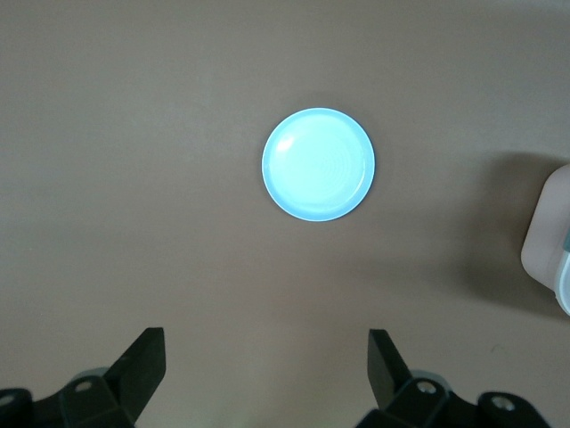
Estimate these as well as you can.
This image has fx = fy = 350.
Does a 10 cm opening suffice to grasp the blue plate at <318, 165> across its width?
nope
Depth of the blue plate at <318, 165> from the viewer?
0.581 m
